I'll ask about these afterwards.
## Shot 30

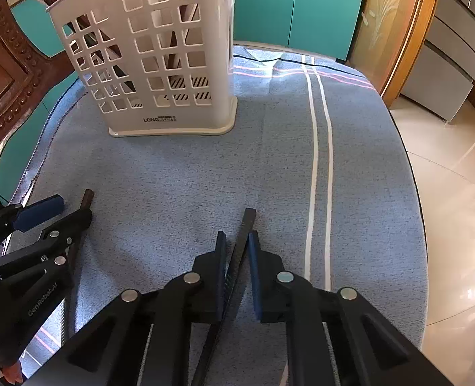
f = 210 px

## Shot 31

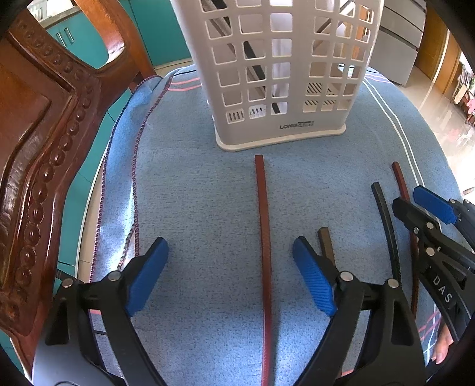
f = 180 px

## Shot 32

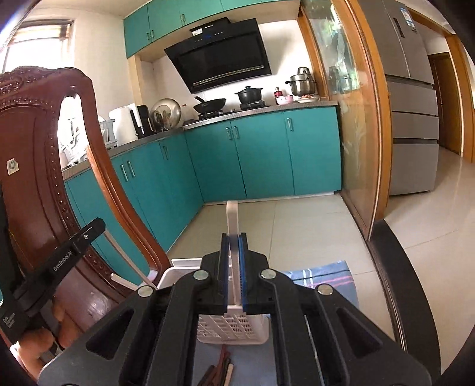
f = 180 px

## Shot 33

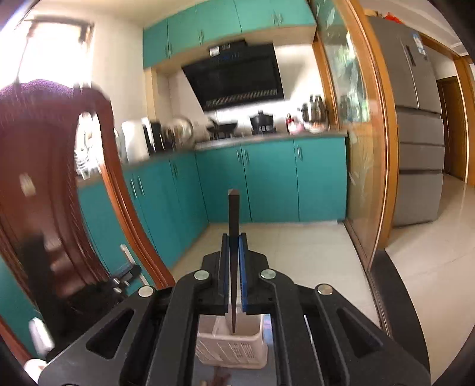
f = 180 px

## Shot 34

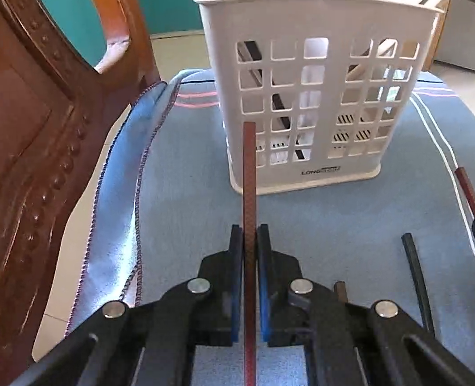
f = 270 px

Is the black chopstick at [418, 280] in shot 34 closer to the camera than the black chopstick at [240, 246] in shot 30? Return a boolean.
False

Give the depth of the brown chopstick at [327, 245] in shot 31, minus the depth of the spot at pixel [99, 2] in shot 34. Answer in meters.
-0.07 metres

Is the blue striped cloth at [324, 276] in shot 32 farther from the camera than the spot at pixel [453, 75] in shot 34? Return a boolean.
False

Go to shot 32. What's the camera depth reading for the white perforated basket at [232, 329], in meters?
~0.21 metres

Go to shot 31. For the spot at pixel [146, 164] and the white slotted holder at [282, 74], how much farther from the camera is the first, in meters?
~0.05 metres

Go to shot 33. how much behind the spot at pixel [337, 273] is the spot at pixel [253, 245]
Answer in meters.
~0.47 metres

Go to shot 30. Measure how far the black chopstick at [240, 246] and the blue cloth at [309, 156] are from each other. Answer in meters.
~0.09 metres

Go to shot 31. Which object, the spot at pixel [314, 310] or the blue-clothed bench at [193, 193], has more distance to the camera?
The blue-clothed bench at [193, 193]

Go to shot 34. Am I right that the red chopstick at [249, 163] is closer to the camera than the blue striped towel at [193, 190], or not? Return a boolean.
True

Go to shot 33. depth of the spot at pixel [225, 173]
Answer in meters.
~1.55 metres

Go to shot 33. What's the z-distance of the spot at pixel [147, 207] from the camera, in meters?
~0.99 metres

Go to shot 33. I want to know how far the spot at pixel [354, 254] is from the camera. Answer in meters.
~1.02 metres

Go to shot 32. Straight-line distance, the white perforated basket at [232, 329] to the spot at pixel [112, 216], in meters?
~0.81 metres

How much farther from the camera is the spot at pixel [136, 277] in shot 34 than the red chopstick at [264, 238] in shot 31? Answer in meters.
0.06 metres

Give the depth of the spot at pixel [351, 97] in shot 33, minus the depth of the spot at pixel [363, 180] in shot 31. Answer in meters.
0.83 metres

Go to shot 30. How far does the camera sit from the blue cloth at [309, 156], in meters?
~0.15 metres

